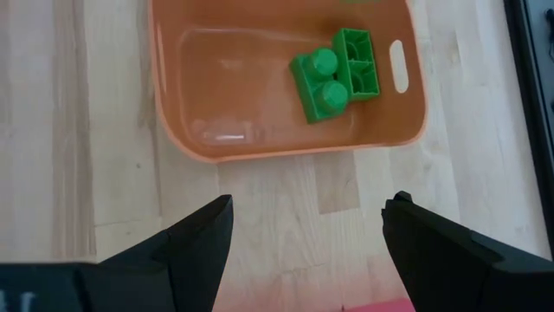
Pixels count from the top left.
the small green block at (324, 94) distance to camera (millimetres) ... 243
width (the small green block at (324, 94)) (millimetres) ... 36
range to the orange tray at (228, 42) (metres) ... 0.26
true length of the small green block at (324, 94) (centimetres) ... 6
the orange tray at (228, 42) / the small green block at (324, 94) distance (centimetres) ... 10
